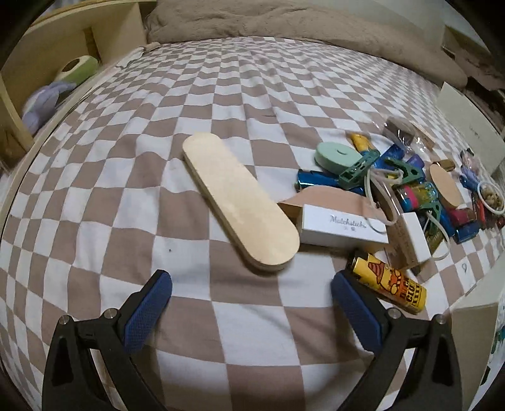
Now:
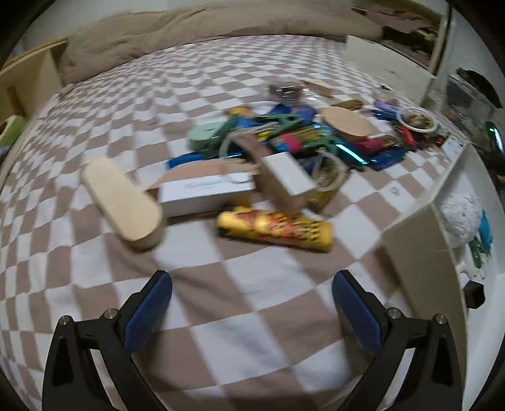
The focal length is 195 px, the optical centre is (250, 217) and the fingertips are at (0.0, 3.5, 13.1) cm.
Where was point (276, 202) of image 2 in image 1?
[393, 257]
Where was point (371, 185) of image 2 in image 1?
[451, 257]
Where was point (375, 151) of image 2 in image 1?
[461, 225]
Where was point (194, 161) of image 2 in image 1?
[332, 186]
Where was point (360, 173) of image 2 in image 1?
[447, 243]
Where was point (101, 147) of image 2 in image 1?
[202, 120]
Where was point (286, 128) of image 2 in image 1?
[410, 181]
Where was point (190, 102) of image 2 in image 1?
[306, 107]
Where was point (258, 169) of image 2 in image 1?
[390, 221]
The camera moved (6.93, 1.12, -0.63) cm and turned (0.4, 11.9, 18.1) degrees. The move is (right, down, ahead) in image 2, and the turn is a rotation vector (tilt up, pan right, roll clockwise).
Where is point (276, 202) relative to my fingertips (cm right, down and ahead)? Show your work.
In image 1: (393, 257)
Lens distortion: too large to triangulate
Depth ≈ 14.1 cm
Right of the camera = (x - centre x) × depth / focal length = (276 - 250) × 14.1 / 195 = 1.9 cm
Down from the camera = (y - centre y) × depth / focal length = (202 - 217) × 14.1 / 195 = -1.1 cm
From the fingertips = (right, down, depth) - fingertips = (1.9, -1.1, 14.1) - (0.0, 3.5, 13.1) = (1.9, -4.6, 1.0) cm
Between the fingers? no
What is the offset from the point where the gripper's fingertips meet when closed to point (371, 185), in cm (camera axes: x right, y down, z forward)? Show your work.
In image 1: (451, 257)
Lens distortion: too large to triangulate
Depth ≈ 16.8 cm
Right of the camera ≈ 12.3 cm
Down from the camera ≈ -3.2 cm
From the fingertips = (right, down, depth) - fingertips = (12.3, -3.2, 16.8) - (0.0, 3.5, 13.1) = (12.3, -6.7, 3.7) cm
Between the fingers? no
